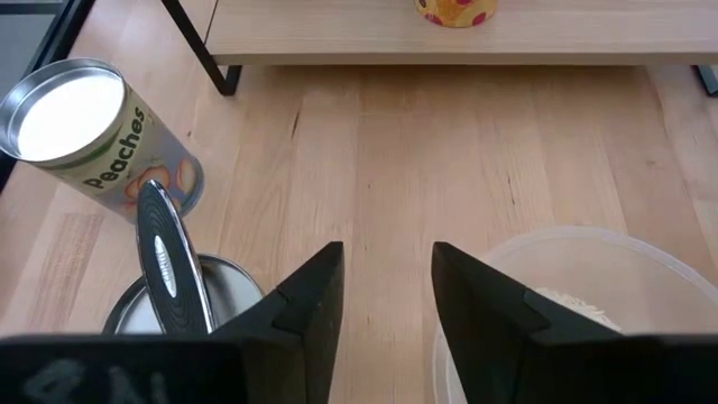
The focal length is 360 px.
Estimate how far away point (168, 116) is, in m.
0.305
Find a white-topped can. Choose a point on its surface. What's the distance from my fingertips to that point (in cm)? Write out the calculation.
Where the fingertips would meet: at (395, 263), depth ≈ 10.9 cm
White-topped can: at (97, 141), depth ≈ 18.3 cm
Ahead = object depth − fingertip depth = 18.3 − 10.9 = 7.4 cm
Right of the fingertips ≈ -14.5 cm
Down from the fingertips ≈ -4.9 cm
Total distance = √(ahead² + right² + down²) = √(7.4² + (-14.5)² + (-4.9)²) = 17.0 cm
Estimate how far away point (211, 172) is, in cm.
28.1
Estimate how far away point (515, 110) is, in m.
0.289
